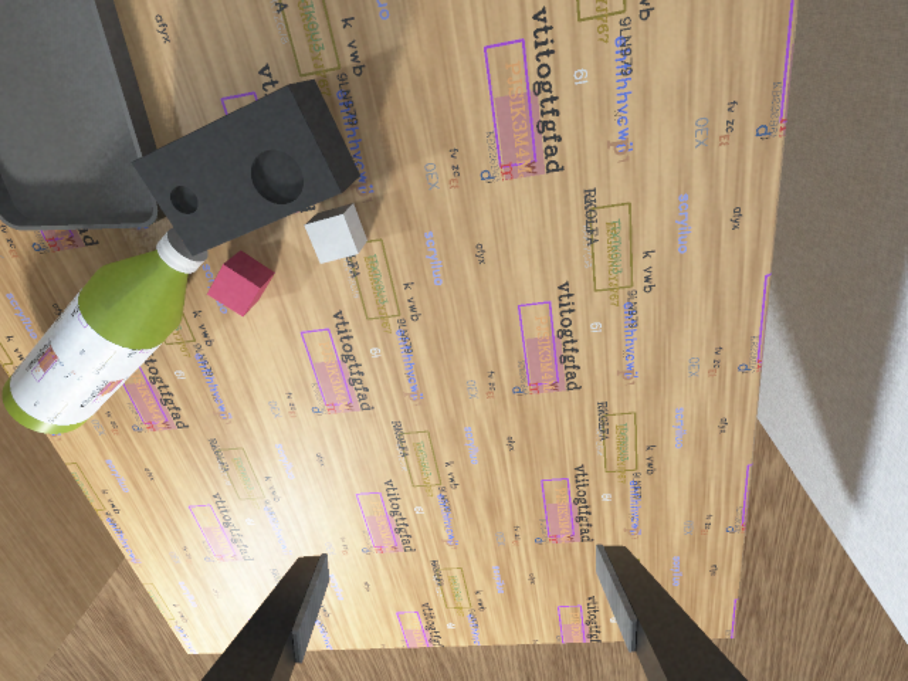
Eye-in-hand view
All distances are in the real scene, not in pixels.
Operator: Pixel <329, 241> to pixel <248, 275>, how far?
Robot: 7 centimeters
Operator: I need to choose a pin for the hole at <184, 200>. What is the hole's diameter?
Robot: 2 centimeters
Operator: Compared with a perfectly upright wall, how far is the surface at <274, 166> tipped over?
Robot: 90 deg
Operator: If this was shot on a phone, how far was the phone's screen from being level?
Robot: 29 deg
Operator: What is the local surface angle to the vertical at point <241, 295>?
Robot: 90 deg
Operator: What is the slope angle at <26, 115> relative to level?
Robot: 0 deg
